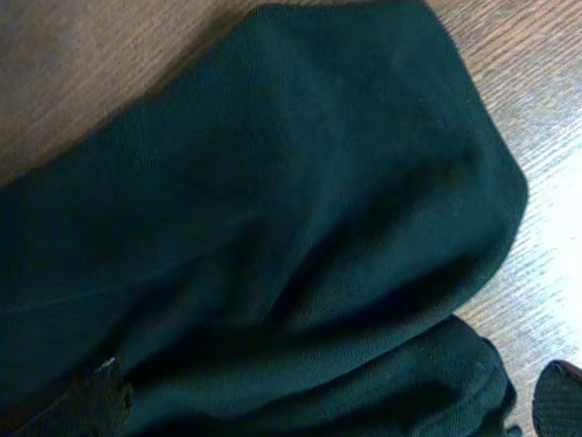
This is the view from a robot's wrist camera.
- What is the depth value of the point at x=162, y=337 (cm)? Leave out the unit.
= 19.4
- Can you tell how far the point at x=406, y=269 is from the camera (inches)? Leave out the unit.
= 6.4
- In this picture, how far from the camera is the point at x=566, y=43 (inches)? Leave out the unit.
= 6.3
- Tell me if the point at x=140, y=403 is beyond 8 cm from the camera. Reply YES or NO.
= YES
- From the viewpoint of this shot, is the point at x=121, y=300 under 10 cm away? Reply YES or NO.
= NO
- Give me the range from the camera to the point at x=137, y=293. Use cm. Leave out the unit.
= 19.4
